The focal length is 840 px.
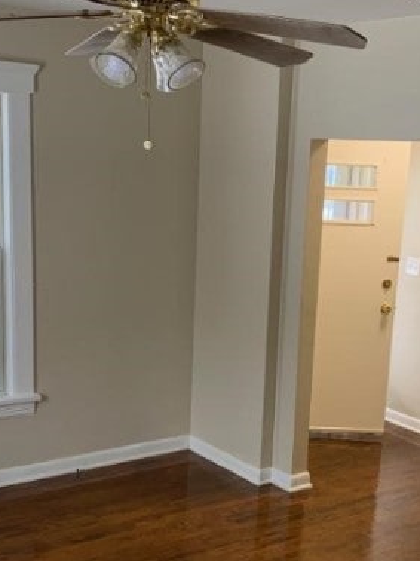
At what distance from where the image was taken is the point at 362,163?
5342mm

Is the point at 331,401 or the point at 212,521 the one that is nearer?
the point at 212,521

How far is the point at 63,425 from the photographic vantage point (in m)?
4.86

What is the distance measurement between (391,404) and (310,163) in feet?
7.83

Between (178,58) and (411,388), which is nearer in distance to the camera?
(178,58)

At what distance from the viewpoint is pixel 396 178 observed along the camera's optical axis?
5.39 meters

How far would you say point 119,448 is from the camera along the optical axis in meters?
5.10

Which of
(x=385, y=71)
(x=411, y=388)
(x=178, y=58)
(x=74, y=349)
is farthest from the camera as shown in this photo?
(x=411, y=388)

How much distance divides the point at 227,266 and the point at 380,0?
1.87 metres

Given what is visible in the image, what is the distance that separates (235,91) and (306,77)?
512 millimetres

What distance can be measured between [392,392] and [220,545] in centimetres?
255

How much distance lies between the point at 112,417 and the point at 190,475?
59 centimetres

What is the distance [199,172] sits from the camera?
5.16 metres

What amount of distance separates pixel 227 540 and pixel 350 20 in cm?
256

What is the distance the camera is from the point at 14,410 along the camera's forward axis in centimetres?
466

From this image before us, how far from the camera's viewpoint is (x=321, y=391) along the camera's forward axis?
561 centimetres

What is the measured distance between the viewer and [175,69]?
231 cm

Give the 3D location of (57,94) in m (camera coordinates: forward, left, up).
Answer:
(4.57, 0.80, 0.96)

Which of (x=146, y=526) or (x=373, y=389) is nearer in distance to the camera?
(x=146, y=526)

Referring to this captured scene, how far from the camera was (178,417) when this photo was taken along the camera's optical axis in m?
5.32

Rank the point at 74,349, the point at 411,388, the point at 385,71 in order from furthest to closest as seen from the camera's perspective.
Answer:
the point at 411,388 > the point at 74,349 > the point at 385,71

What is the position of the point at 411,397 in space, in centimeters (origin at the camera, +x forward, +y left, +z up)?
(598, -146, -84)

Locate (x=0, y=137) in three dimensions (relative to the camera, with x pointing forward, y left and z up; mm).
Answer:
(4473, 1073, 725)
